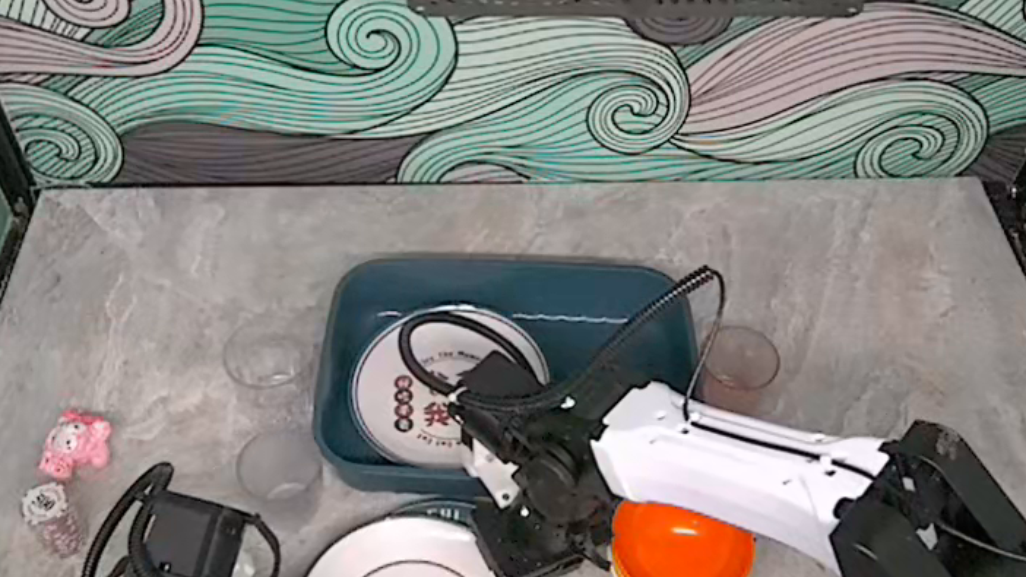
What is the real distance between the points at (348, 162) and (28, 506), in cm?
53.5
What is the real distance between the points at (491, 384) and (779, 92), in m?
0.62
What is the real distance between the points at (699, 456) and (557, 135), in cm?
68.5
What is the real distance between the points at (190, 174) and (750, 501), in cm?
88.9
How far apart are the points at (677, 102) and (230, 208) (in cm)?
53.2
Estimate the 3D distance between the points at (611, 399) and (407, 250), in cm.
55.1
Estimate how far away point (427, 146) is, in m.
1.25
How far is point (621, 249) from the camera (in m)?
1.20
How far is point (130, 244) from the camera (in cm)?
119.1
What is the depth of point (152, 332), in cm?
112.3
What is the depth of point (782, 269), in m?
1.18
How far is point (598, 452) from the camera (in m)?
0.66
